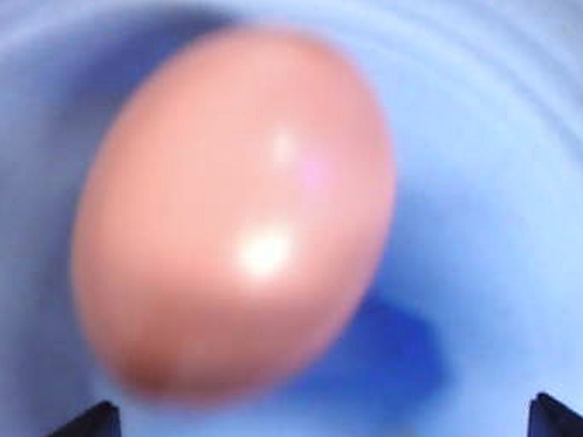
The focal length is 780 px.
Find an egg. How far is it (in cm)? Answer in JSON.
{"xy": [236, 203], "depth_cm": 14.0}
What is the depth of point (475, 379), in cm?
16.1
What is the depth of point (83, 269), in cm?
14.3
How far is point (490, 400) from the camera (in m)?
0.162
